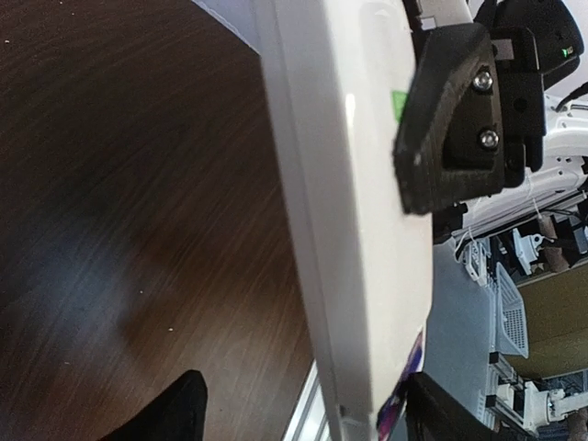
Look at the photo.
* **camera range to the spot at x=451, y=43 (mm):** 75
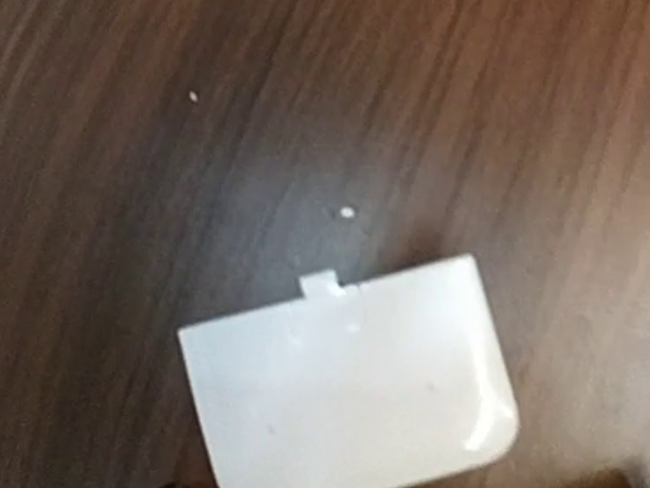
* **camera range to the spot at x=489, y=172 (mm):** 113
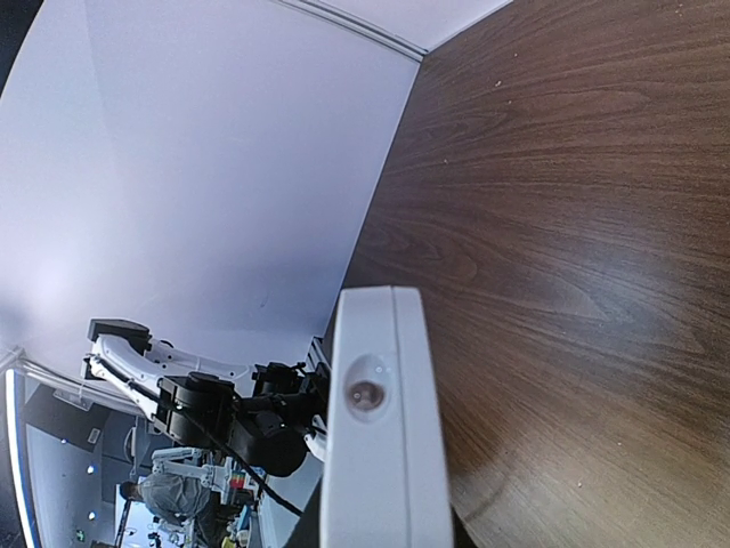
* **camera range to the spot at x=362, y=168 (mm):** 849
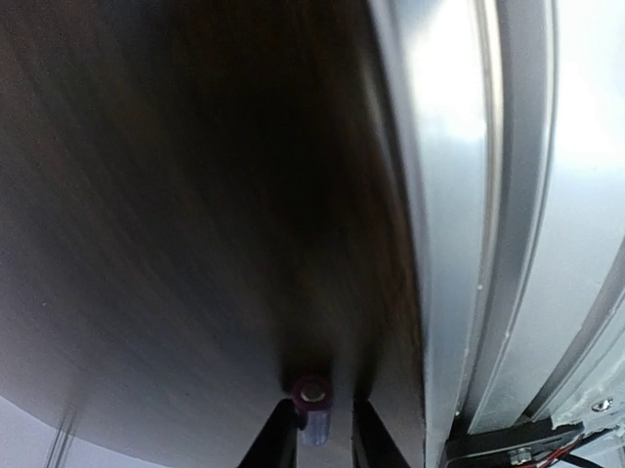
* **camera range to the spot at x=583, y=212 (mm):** 40
